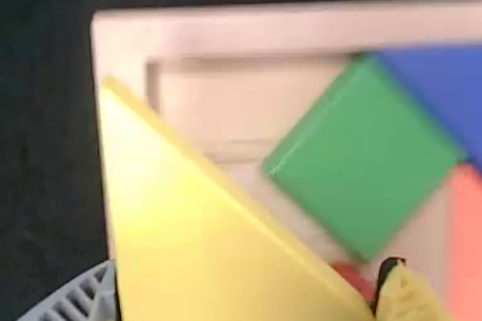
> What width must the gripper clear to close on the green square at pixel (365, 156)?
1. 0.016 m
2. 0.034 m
2
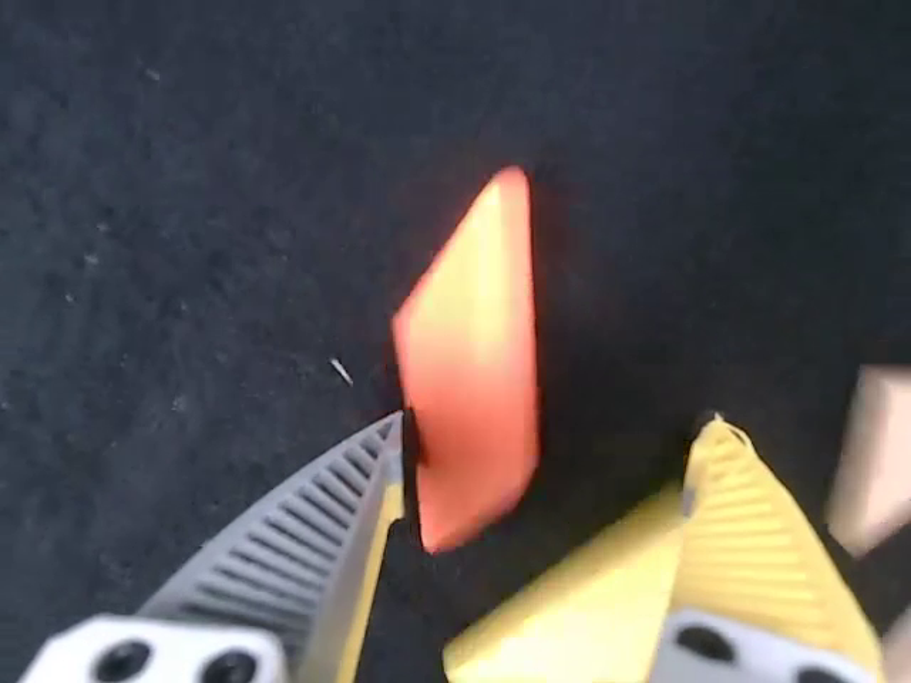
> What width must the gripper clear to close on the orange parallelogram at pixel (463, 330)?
0.023 m
